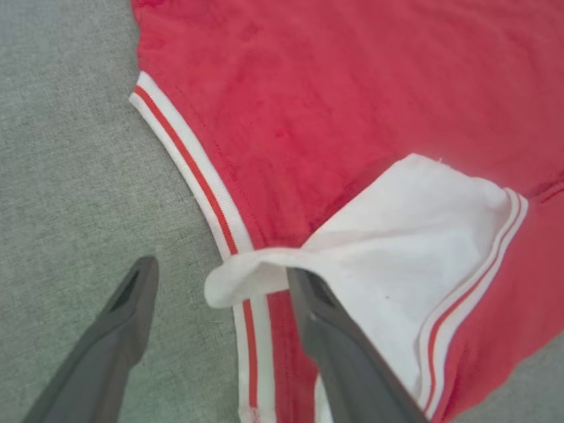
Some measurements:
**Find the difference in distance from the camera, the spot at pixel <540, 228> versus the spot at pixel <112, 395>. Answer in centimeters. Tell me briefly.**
About 13.1 cm further away.

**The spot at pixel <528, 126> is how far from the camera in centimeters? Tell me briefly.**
Looks like 21.2 cm.

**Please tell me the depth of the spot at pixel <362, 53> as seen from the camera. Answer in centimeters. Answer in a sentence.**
I'd say 19.4 cm.

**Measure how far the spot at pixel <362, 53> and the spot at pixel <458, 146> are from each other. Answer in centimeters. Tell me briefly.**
Approximately 7.4 cm.

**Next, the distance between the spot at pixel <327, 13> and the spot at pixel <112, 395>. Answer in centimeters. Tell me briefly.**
approx 21.3 cm

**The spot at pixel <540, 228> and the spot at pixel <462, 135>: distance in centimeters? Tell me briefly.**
approx 6.3 cm

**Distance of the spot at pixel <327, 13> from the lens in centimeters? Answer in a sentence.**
Its depth is about 19.6 cm.

